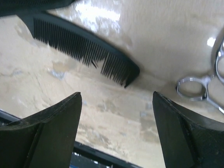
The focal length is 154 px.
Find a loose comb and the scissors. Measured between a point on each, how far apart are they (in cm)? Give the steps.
Loose comb: at (84, 49), depth ≈ 14.8 cm
Scissors: at (205, 81), depth ≈ 12.7 cm
Gap in the image plane ≈ 11.0 cm
Depth gap = 14.8 - 12.7 = 2.1 cm
Total distance = √(gap in the image plane² + depth gap²) = √(11.0² + 2.1²) = 11.2 cm
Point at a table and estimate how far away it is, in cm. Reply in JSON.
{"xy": [165, 28], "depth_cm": 11.4}
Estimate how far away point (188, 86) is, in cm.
13.6
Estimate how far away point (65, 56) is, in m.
0.162
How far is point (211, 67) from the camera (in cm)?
12.0
